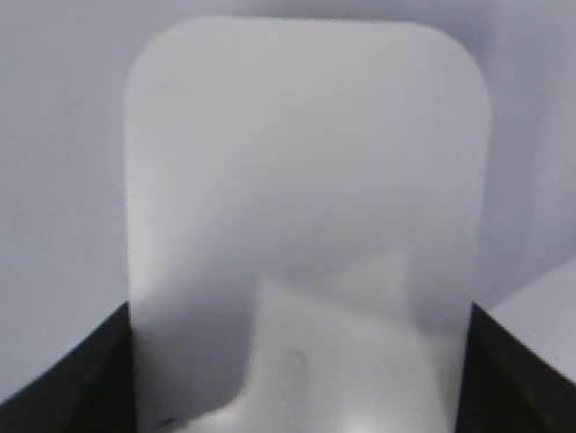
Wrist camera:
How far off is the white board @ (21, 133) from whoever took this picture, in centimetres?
approx. 13 cm
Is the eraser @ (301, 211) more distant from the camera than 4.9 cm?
yes
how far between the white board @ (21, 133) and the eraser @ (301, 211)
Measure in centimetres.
approx. 7 cm
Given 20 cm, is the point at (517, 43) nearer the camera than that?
yes
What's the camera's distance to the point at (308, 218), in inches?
approx. 4 in
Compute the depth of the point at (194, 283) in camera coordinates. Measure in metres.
approx. 0.10 m
